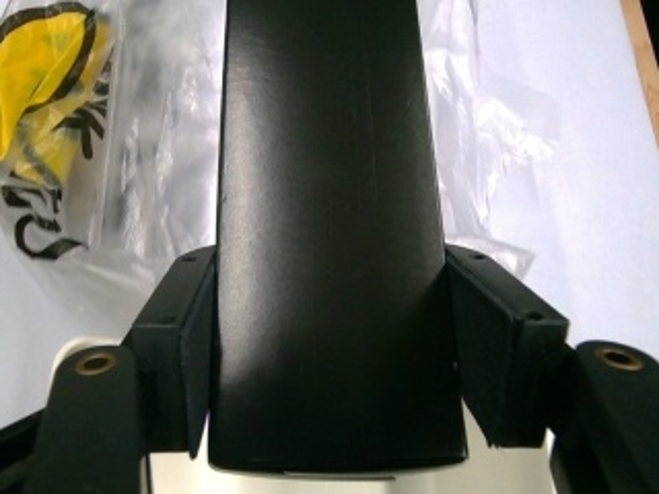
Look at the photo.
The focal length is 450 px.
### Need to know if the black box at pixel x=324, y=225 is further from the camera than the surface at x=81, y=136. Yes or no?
no

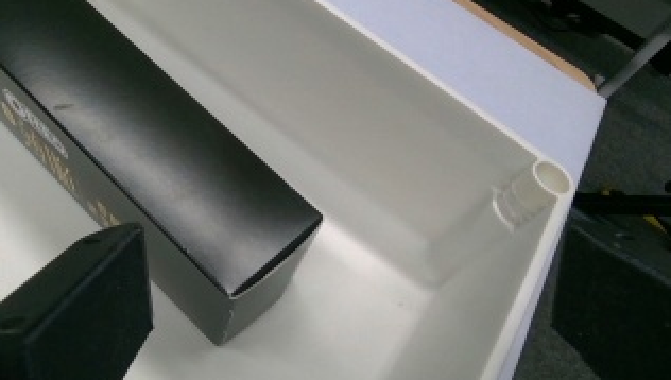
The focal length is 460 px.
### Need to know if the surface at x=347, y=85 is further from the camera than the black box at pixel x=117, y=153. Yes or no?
yes

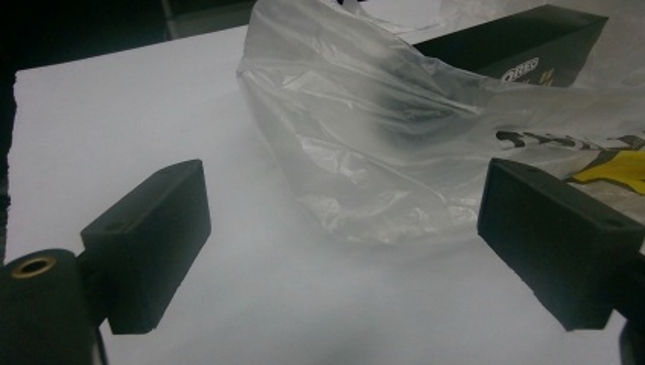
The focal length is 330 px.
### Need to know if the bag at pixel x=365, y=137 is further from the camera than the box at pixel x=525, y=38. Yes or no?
no

